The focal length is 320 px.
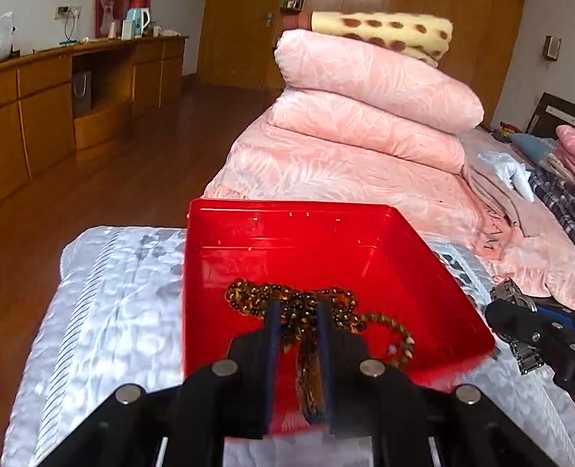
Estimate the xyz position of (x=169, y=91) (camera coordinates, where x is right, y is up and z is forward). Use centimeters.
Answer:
(-101.4, 119.9, 235.8)

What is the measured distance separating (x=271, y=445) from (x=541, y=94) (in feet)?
10.584

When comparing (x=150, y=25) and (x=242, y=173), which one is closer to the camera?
(x=242, y=173)

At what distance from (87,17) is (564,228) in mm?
2913

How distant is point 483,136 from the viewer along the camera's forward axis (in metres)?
1.726

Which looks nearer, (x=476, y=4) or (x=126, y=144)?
(x=126, y=144)

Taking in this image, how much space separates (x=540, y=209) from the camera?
85.9 cm

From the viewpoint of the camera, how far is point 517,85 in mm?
2346

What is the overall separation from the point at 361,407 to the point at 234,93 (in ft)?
11.958

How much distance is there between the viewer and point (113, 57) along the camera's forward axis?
1643 mm

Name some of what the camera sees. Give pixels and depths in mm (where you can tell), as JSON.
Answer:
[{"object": "wooden cabinet", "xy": [14, 122]}, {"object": "brown bead necklace", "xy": [245, 295]}, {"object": "grey quilt", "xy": [116, 306], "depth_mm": 266}, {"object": "red box", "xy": [296, 230], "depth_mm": 373}]

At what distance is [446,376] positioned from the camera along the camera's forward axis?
20.2 centimetres

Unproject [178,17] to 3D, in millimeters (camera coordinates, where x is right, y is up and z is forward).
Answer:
(-1205, 2343, 2699)

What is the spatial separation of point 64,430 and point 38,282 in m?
0.913

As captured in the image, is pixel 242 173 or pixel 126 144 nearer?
pixel 242 173

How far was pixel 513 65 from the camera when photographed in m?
2.390

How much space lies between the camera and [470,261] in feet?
1.412

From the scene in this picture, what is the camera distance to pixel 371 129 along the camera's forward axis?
0.855m
